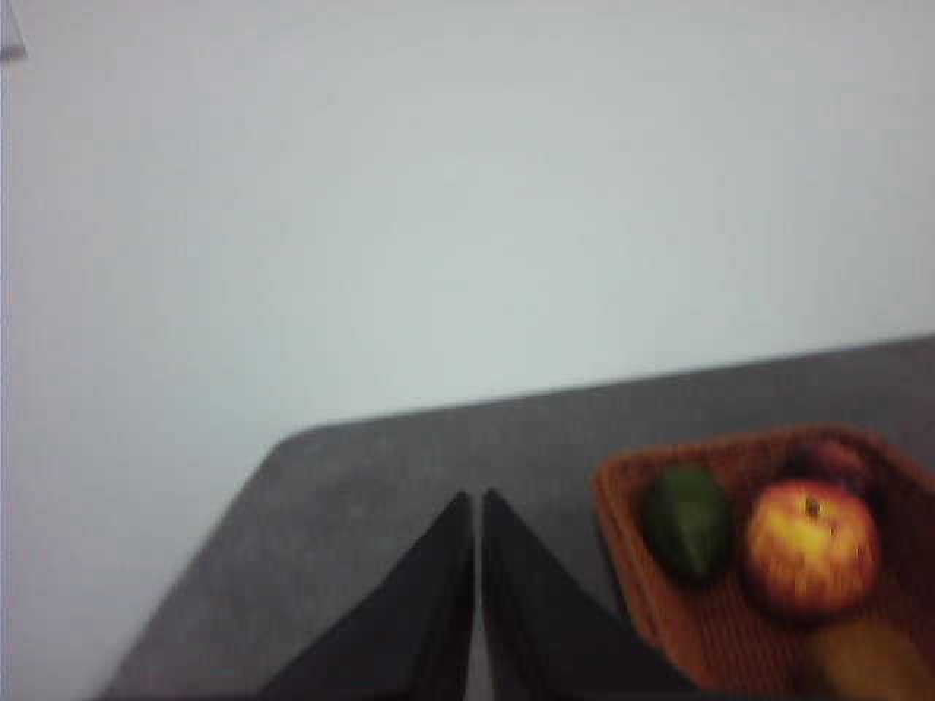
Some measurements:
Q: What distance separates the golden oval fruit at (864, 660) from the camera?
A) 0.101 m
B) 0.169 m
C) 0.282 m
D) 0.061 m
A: C)
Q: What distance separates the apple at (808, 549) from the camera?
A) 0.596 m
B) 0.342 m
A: B)
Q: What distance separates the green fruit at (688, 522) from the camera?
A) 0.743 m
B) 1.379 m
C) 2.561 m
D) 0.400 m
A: D)
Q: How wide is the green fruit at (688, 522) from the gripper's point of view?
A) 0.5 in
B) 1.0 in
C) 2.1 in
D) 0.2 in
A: C)
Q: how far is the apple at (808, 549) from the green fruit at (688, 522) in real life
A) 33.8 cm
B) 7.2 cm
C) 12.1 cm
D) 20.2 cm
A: B)
